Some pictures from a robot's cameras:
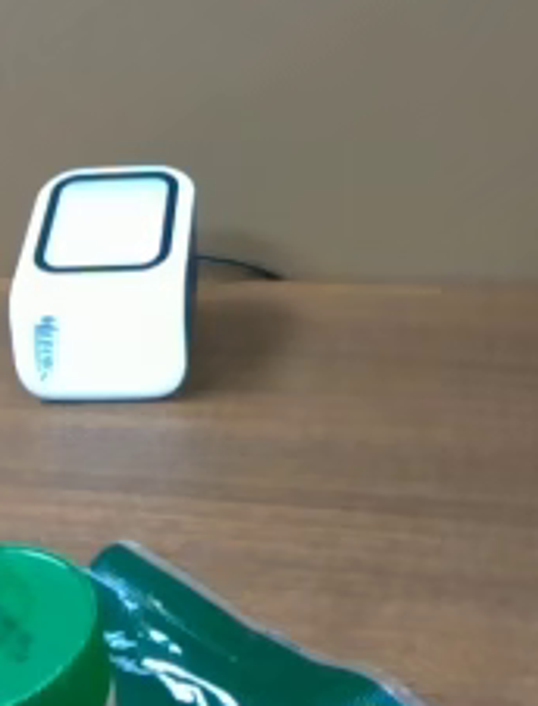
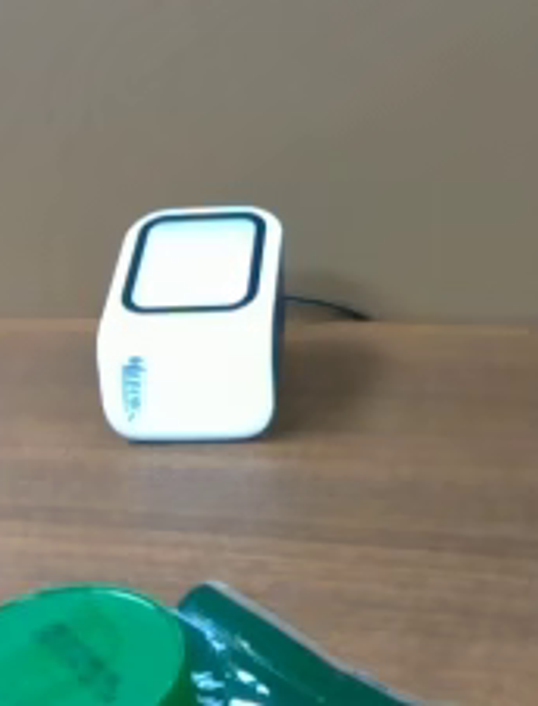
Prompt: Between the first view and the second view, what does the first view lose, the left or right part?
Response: Left.

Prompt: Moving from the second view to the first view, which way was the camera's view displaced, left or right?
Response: Right.

